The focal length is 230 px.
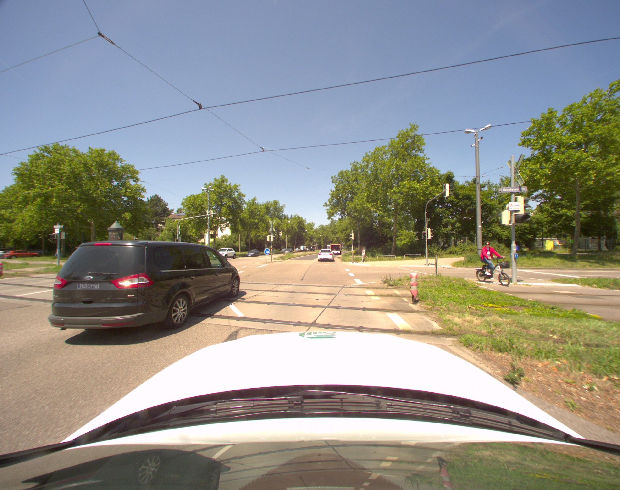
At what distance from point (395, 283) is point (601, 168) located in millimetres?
18709

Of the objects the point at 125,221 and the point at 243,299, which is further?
the point at 125,221

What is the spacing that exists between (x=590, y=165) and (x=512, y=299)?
18286mm

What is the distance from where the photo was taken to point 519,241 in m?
26.9

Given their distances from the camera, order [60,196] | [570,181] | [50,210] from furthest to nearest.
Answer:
1. [50,210]
2. [60,196]
3. [570,181]

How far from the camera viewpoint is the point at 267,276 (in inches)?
476

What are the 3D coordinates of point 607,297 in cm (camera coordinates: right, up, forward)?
(861, -156, 681)

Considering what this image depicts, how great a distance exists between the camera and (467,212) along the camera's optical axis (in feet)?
99.8

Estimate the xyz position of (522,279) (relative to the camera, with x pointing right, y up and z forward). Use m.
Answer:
(9.90, -1.66, 11.02)

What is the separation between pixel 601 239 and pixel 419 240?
64.9 ft

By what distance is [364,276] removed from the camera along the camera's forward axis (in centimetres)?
1191

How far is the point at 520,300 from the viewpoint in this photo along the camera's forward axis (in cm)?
615

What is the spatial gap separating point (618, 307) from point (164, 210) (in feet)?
260

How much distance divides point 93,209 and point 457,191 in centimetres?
4697

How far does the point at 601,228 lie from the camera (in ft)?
92.0

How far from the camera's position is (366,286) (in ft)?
29.1

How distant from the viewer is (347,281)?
10393mm

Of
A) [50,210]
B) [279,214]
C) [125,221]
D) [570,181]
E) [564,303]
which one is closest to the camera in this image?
[564,303]

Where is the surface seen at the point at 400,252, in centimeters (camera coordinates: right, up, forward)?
(1200, -116, 3247)

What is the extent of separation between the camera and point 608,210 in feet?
86.3

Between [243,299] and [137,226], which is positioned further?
[137,226]

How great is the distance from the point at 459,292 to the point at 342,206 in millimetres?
27687
